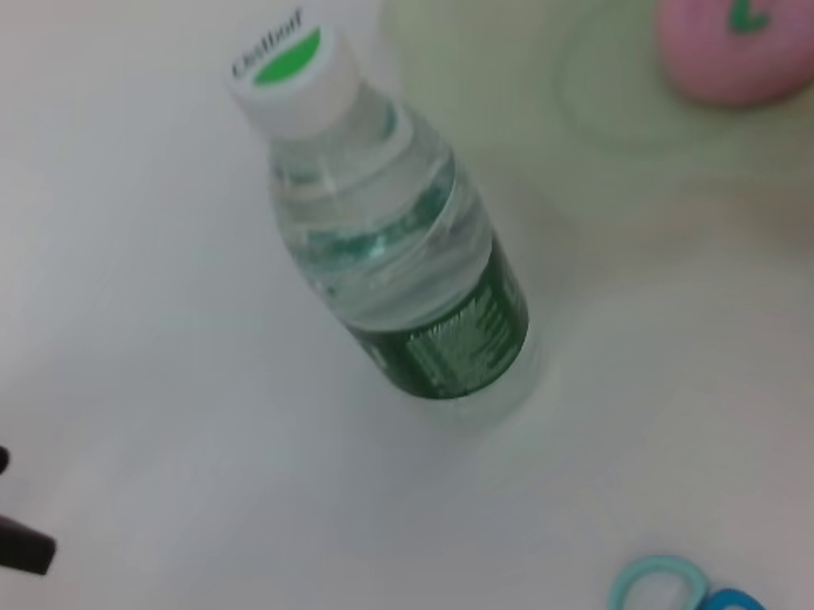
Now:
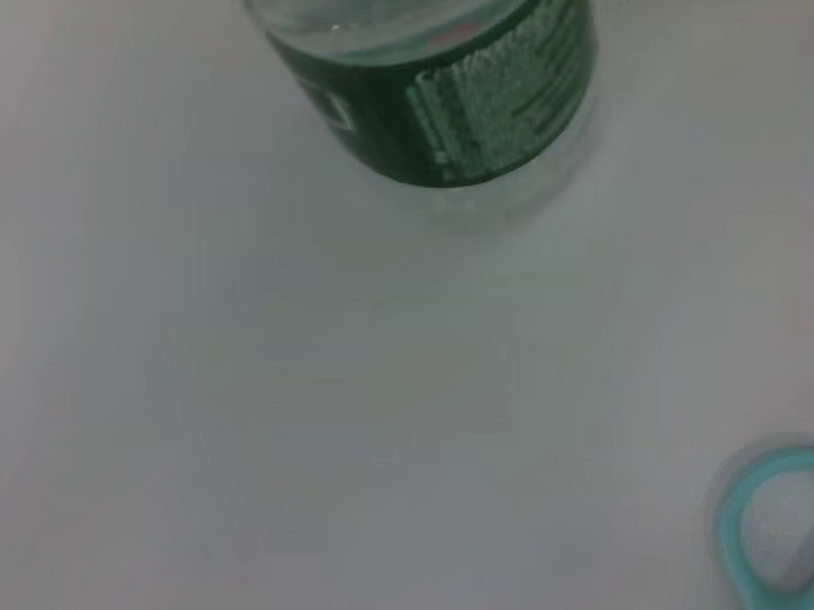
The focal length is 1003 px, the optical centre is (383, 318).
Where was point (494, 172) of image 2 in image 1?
[468, 390]
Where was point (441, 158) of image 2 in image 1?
[434, 382]
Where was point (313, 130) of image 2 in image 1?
[373, 371]
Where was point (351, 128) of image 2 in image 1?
[384, 365]
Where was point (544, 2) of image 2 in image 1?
[474, 300]
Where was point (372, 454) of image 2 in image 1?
[402, 568]
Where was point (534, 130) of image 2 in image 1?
[487, 366]
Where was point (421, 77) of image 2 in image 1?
[412, 336]
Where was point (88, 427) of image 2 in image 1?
[228, 555]
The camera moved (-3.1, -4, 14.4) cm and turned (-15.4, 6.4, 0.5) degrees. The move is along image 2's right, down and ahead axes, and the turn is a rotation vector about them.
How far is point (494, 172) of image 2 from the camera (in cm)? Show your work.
Match in image 1: (468, 390)
Lens distortion: small
Without the rotation = (468, 390) rotated by (15.4, -6.4, -0.5) degrees = (355, 117)
Disparity in x = 355 − 494 = -139 px
Pixels from centre = 355 − 383 = -28 px
Depth = (focal length × move right − pixels from centre × move ahead) / disparity = (1003 × (-3.1) − (-28) × 14.4) / (-139) = (-3109.3 − (-403.2)) / (-139) = -2706.1 / (-139) = 19.5 cm
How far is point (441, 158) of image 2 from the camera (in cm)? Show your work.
Match in image 1: (434, 382)
Lens distortion: small
Without the rotation = (434, 382) rotated by (15.4, -6.4, -0.5) degrees = (320, 109)
Disparity in x = 320 − 441 = -121 px
Pixels from centre = 320 − 383 = -63 px
Depth = (focal length × move right − pixels from centre × move ahead) / disparity = (1003 × (-3.1) − (-63) × 14.4) / (-121) = (-3109.3 − (-907.2)) / (-121) = -2202.1 / (-121) = 18.2 cm
